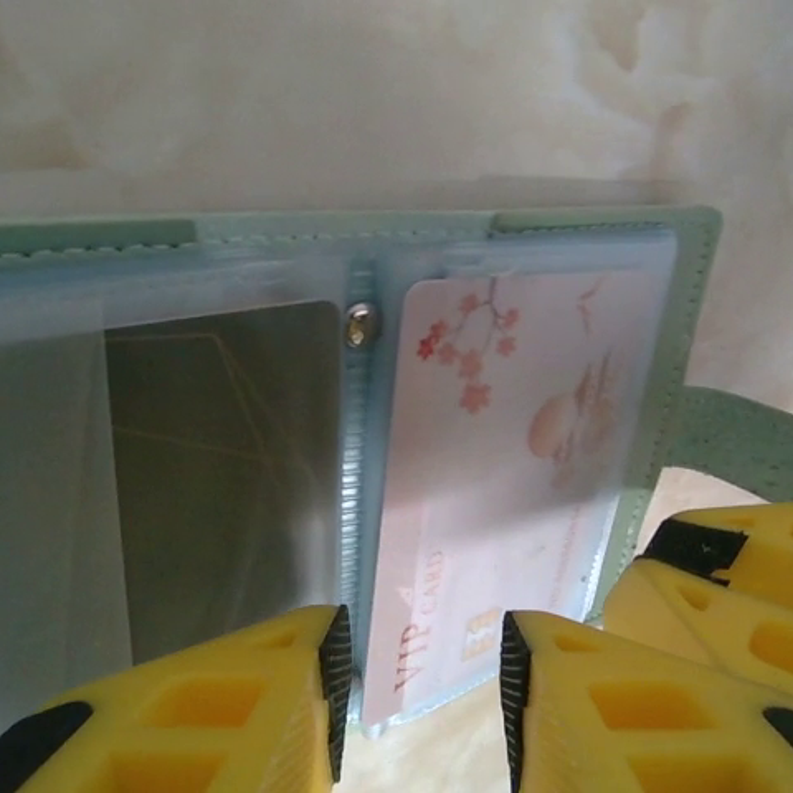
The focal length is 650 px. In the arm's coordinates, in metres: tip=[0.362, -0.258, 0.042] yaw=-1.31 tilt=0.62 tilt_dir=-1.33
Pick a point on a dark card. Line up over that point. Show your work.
Dark card: at (218, 479)
Going straight down, the gripper lands at: (367, 574)
Offset right in the picture ≈ -0.020 m
Offset up in the picture ≈ 0.024 m
Picture right, in the arm's axes = (cos(yaw), sin(yaw)) = (cos(-1.31), sin(-1.31)) = (0.258, -0.966)
Picture up, in the arm's axes = (-sin(yaw), cos(yaw)) = (0.966, 0.258)
Move = offset right × picture right + offset up × picture up = -0.020 × (0.258, -0.966) + 0.024 × (0.966, 0.258) = (0.018, 0.026) m
Target = tip + move = (0.362, -0.258) + (0.018, 0.026) = (0.380, -0.232) m
Distance to move = √(0.018² + 0.026²) = 0.032 m
Already lined up (within 0.02 m)? 0.032 ≥ 0.02, so no
